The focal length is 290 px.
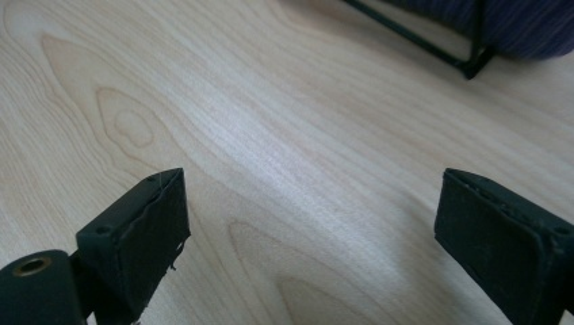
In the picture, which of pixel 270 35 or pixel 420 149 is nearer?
pixel 420 149

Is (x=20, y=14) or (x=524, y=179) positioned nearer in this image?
(x=524, y=179)

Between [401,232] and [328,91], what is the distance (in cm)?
6.7

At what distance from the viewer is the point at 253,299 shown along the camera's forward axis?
103 mm

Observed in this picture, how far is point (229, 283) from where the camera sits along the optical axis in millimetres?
105

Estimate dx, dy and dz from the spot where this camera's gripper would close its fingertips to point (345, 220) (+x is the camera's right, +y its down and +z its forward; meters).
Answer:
(0.014, 0.013, -0.001)

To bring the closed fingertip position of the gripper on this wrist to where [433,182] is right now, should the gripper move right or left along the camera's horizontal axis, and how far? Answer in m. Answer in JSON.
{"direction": "right", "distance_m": 0.049}

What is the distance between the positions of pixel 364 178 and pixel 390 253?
0.098 feet

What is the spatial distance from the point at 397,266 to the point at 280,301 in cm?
4.3

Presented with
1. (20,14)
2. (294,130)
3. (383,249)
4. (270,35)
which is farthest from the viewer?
(20,14)

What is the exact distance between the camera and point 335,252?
0.108 meters

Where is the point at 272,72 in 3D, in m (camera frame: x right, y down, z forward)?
(-0.006, -0.043, 0.140)

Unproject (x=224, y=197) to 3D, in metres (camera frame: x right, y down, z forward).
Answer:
(-0.025, 0.014, 0.119)

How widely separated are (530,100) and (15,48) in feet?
0.841

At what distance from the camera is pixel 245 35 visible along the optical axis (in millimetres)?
150

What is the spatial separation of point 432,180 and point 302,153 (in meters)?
0.052

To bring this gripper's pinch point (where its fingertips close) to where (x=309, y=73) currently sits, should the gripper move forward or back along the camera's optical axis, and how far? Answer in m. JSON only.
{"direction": "forward", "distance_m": 0.026}

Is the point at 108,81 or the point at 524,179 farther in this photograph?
the point at 108,81

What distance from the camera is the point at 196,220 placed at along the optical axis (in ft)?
0.379

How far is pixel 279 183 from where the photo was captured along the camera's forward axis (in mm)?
119

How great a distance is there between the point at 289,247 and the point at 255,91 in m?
0.072

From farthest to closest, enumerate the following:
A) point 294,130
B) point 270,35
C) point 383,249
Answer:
point 270,35 → point 294,130 → point 383,249

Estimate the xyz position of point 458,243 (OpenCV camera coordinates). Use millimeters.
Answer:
(48, 22, 81)

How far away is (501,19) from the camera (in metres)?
0.114

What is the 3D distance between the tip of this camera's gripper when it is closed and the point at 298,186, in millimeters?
7

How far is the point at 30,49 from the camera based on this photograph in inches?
6.24

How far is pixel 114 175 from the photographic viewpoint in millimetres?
126
